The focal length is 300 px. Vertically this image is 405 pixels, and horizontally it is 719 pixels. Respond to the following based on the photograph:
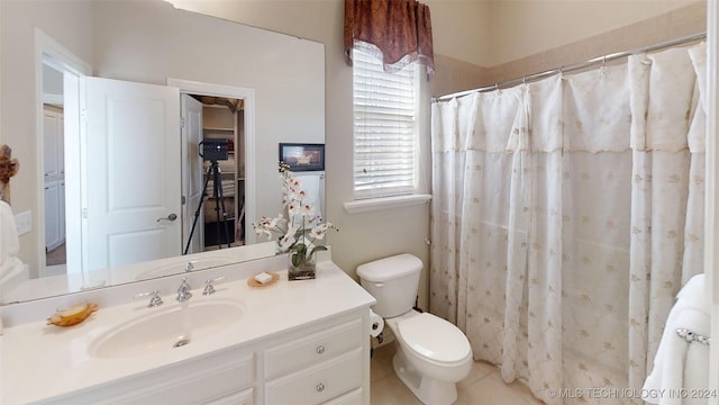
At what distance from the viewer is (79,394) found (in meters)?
0.81

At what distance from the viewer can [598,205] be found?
5.00 ft

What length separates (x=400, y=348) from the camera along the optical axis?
189 centimetres

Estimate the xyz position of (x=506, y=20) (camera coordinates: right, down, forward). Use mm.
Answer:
(1189, -1472, 2410)

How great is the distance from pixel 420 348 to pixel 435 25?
7.16 feet

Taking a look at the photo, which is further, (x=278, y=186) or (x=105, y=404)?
(x=278, y=186)

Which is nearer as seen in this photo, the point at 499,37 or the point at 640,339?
the point at 640,339

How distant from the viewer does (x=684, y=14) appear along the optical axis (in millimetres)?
1539

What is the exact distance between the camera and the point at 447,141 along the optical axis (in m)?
2.14

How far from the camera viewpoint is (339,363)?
124 cm

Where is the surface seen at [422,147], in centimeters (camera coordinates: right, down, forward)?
(48, -41, 226)

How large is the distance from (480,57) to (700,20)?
1.26 meters

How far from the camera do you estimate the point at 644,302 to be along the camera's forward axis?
1.33m

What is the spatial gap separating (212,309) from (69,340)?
0.45 meters

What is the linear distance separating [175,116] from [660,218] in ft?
7.12

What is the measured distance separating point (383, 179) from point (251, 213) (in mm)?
951

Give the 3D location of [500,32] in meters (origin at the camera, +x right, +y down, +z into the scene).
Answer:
(1.17, -1.41, 2.46)

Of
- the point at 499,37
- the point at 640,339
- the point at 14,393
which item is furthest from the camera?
the point at 499,37

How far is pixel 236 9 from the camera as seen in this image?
150cm

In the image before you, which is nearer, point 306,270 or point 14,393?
point 14,393

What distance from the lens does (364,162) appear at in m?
2.01

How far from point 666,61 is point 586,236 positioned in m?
0.84

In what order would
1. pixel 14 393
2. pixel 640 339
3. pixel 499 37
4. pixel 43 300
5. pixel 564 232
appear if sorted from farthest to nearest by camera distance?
pixel 499 37 → pixel 564 232 → pixel 640 339 → pixel 43 300 → pixel 14 393
